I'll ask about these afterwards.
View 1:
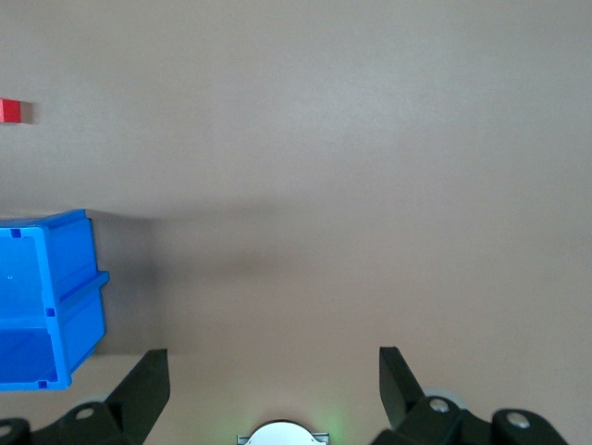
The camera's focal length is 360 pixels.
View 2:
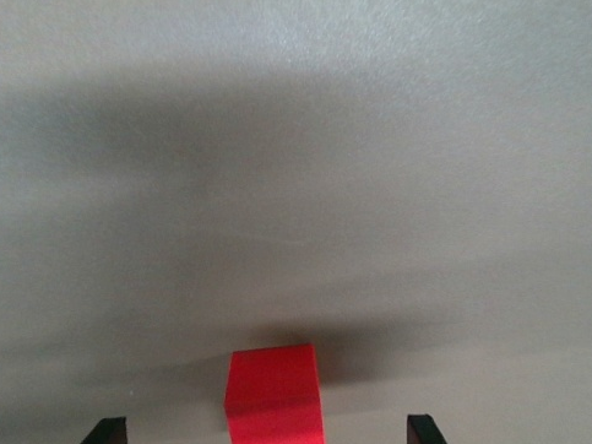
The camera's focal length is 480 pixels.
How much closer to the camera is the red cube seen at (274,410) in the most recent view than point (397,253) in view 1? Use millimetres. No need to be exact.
475 millimeters
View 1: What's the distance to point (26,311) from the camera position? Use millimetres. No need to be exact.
655 millimeters
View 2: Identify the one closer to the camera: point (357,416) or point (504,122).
Point (504,122)
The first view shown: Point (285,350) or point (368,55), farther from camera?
Point (285,350)
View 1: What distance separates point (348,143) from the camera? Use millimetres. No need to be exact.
603 millimeters
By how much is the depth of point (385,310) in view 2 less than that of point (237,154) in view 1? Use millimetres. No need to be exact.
412 millimeters
